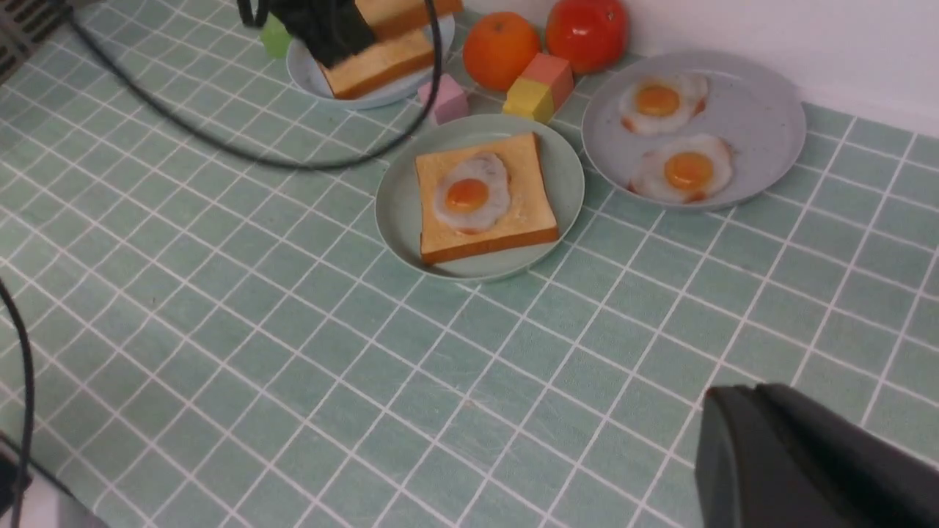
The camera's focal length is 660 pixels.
To pick up the grey plate at pixel column 754, row 114, how wide is it across? (Unit: mm) 187
From where this photo was taken, how far away is the grey plate at pixel column 754, row 114? (Unit: mm) 593
